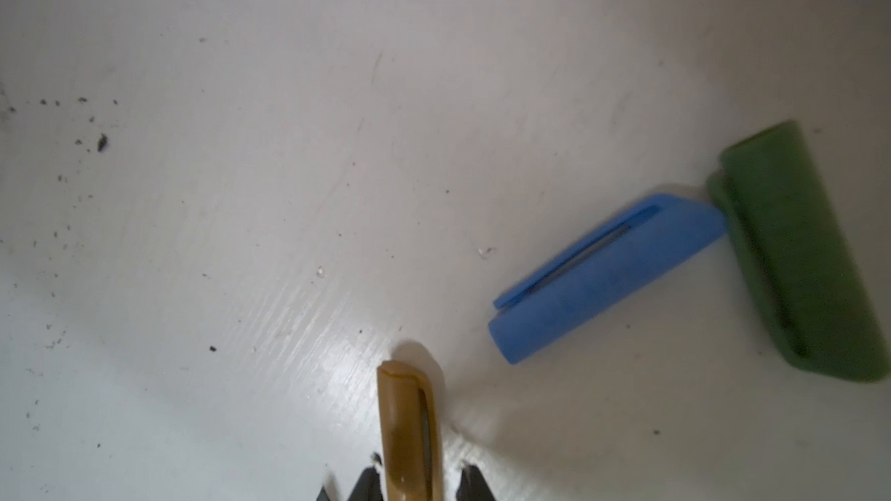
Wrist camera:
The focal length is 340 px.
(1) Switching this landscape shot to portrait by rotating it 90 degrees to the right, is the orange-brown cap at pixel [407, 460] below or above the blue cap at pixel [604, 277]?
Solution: Above.
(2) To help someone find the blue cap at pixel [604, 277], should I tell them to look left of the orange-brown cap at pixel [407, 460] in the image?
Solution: No.
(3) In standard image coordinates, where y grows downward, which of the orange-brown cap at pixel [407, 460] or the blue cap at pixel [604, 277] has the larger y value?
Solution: The orange-brown cap.
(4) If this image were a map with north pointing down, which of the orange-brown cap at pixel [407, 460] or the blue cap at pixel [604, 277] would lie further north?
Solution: The orange-brown cap.
